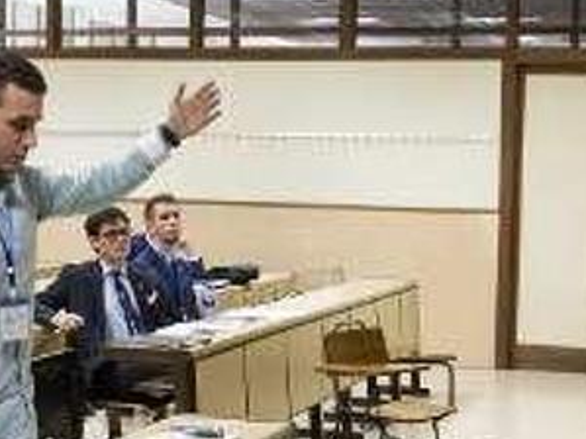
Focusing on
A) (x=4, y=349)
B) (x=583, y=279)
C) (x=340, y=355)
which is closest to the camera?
(x=4, y=349)

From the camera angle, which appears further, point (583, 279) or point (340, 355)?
point (583, 279)

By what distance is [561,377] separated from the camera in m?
9.98

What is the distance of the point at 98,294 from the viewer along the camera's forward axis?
610 cm

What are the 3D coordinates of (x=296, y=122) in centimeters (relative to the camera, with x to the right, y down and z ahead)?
(3, -74, 1098)

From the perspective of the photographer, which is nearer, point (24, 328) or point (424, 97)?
point (24, 328)

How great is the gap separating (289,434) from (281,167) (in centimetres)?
748

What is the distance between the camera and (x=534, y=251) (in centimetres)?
1050

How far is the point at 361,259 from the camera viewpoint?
10.9 meters

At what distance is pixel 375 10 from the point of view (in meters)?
11.0

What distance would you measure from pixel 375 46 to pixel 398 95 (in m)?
0.41

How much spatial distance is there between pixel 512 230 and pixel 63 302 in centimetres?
509

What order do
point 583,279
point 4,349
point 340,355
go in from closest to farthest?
point 4,349 < point 340,355 < point 583,279

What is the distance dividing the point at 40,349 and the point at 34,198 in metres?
2.92

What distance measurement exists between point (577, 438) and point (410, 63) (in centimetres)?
395

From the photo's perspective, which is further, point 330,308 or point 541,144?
point 541,144

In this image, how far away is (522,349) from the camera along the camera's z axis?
10453 mm

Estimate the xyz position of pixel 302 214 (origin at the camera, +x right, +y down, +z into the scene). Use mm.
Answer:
(77, -35, 11025)

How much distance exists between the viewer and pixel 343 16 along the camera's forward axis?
1085cm

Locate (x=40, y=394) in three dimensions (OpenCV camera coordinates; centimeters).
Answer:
(-99, 68, 554)

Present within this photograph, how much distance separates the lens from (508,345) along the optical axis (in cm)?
1044

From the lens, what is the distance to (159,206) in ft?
26.2

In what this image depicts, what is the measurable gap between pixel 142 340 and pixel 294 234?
5.33 meters
